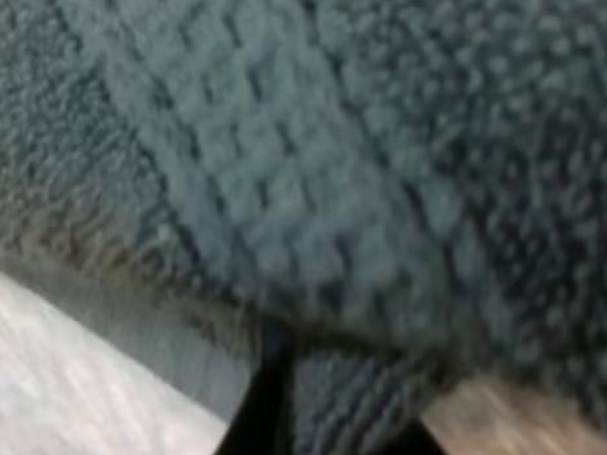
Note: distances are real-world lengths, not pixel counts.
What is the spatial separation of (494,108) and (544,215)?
1.4cm

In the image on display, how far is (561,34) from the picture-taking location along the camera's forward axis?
8.7cm

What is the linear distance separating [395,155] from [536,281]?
0.074ft

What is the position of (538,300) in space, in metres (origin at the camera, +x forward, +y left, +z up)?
(0.097, -0.028, -0.009)

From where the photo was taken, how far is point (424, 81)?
9.4cm

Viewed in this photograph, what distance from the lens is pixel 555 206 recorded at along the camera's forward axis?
0.093 m

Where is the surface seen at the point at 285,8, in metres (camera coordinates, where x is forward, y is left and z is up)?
(0.101, 0.002, 0.028)

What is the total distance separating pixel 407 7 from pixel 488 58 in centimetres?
1.2

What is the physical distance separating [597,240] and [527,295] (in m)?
0.010

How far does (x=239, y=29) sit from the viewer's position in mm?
104

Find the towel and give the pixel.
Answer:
(310, 144)

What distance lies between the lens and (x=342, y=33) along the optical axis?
3.85 inches

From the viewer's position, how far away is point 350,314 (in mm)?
107

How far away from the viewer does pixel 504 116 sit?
0.299 ft

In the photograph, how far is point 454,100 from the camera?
0.093 metres
